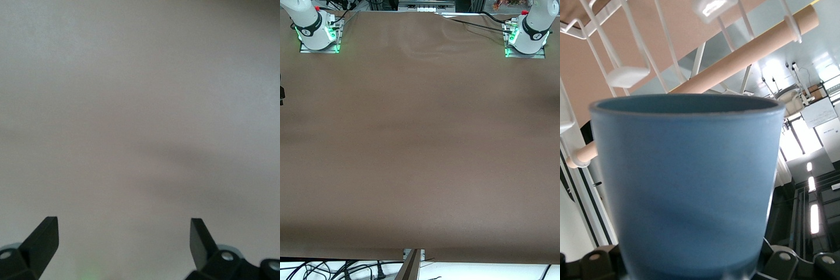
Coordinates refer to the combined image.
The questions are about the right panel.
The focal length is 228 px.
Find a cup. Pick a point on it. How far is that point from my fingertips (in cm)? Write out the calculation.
Where the fingertips would meet: pixel (698, 227), depth ≈ 16.4 cm
Cup: pixel (688, 192), depth ≈ 6.9 cm
Forward = object depth - fingertip depth = 6.9 - 16.4 = -9.5 cm
Right of the fingertips ≈ 0.3 cm
Down from the fingertips ≈ -4.7 cm
Distance = sqrt(forward^2 + right^2 + down^2) = sqrt((-9.5)^2 + 0.3^2 + (-4.7)^2) = 10.6 cm
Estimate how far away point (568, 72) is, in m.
0.374
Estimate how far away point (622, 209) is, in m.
0.079
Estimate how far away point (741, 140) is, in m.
0.066
